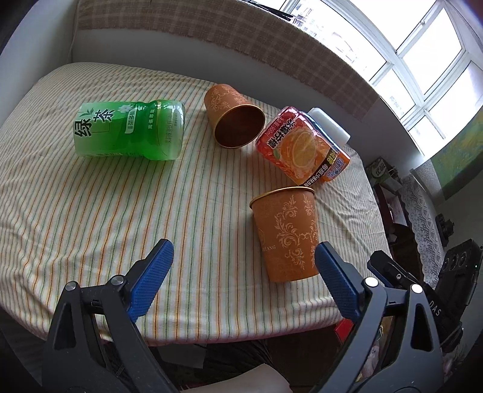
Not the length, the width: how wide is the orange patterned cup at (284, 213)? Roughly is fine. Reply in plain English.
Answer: Just about 57 mm.
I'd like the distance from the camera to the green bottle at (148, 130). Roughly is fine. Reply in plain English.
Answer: 147 mm.
